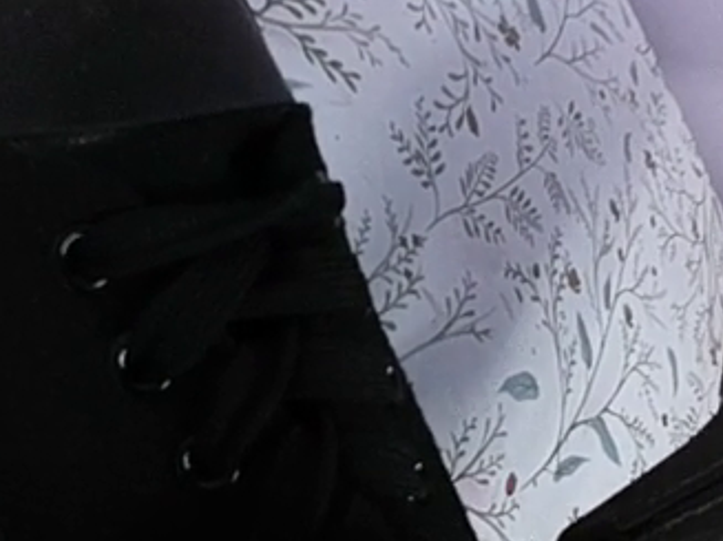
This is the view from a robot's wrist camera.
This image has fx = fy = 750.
the point at (587, 409) camera depth (mm): 281
depth to the point at (613, 425) (mm): 297
distance from camera to the point at (591, 436) (mm): 279
the point at (699, 312) / the point at (587, 409) distance (mm): 204
the point at (40, 69) z-depth (mm): 100
